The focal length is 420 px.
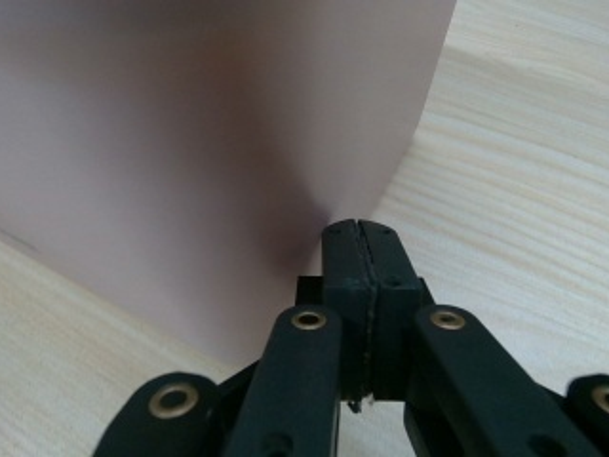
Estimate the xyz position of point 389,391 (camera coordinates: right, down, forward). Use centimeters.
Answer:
(1.7, 3.2, 8.1)

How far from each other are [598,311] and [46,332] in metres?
0.201

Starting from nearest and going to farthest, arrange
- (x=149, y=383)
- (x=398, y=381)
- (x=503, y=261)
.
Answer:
(x=149, y=383)
(x=398, y=381)
(x=503, y=261)

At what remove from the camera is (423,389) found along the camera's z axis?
0.072 m

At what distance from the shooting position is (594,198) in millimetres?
182

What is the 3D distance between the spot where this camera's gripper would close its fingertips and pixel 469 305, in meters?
0.068

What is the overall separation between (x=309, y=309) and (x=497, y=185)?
14.7 centimetres

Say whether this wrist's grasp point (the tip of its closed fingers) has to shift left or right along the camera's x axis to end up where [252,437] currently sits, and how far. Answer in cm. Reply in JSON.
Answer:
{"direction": "left", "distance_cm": 1.9}

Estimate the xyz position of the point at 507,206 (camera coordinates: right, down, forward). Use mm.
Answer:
(90, -10, 180)

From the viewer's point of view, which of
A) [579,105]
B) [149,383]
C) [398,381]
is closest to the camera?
[149,383]

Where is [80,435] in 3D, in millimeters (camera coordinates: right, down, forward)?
(-68, 63, 128)

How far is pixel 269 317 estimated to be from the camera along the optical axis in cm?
12.1

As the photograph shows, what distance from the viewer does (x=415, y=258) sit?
6.49 inches

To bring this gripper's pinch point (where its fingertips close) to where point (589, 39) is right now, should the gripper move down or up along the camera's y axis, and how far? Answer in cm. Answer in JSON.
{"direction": "up", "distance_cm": 12.8}

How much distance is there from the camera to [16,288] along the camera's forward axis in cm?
15.6

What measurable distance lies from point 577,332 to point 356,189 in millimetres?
98

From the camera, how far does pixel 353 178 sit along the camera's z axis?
0.391 ft

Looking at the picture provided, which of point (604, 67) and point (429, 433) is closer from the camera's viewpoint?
point (429, 433)

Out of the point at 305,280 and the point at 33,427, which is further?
the point at 33,427

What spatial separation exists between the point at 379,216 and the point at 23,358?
0.140m

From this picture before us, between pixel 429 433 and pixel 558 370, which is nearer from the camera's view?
pixel 429 433

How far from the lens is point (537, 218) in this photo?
0.577 ft

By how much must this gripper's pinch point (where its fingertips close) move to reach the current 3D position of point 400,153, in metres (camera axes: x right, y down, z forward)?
(0.031, -0.041, 0.075)

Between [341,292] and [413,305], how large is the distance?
0.54 inches

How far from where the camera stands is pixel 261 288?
10.6cm

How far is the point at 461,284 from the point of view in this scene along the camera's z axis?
15.8 cm

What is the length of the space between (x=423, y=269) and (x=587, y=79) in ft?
0.562
